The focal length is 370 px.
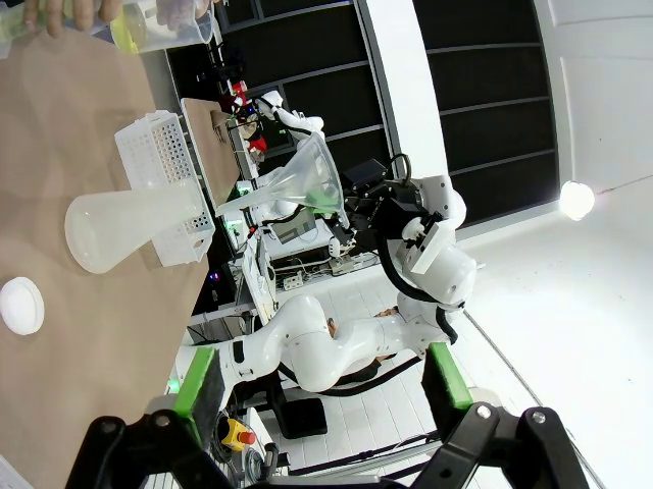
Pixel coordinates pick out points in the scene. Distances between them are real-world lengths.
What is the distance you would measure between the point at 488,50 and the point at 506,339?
347.4 cm

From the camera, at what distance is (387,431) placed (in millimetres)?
2602

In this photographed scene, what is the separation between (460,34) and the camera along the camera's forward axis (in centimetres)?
374.5

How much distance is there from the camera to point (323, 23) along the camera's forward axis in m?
3.581

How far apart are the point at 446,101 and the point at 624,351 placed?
3405mm

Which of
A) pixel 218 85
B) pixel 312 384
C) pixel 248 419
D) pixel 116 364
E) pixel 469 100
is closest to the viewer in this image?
pixel 116 364

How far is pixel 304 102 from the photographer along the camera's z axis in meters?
3.990

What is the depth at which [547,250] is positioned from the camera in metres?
4.066

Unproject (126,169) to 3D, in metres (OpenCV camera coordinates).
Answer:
(-0.353, -0.146, 0.584)

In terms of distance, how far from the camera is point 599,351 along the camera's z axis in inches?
98.56

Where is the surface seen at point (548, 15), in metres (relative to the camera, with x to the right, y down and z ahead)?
(3.022, -3.185, 3.586)

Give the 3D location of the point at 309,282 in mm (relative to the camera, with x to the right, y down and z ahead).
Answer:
(-200, 424, 5027)

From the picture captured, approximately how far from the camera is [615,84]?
3057 mm

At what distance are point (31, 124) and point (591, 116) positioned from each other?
5.330 metres

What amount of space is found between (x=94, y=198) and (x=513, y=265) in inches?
173.36

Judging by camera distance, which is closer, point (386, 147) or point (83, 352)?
point (83, 352)

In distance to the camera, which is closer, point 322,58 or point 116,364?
point 116,364

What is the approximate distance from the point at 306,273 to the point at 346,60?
2.826 meters

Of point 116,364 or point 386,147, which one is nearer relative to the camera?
point 116,364

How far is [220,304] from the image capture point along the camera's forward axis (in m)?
2.883

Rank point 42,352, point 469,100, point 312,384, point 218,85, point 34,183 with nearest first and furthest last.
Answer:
point 42,352 < point 34,183 < point 312,384 < point 218,85 < point 469,100

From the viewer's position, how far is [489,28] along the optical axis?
3.742 meters

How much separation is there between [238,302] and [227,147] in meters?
1.060
